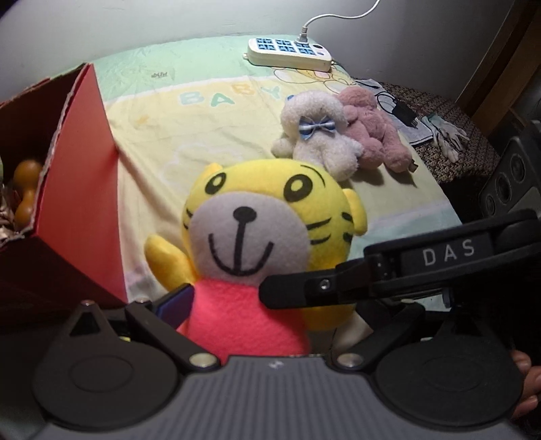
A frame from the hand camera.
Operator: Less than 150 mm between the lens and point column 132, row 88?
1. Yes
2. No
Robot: 2
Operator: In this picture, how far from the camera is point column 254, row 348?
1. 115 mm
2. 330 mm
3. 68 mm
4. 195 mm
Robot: 1
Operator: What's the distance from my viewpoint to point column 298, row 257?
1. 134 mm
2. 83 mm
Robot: 1
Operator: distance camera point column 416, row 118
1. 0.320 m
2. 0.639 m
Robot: 2
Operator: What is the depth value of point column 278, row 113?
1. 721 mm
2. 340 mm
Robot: 2
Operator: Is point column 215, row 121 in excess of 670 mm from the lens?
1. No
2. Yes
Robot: 1
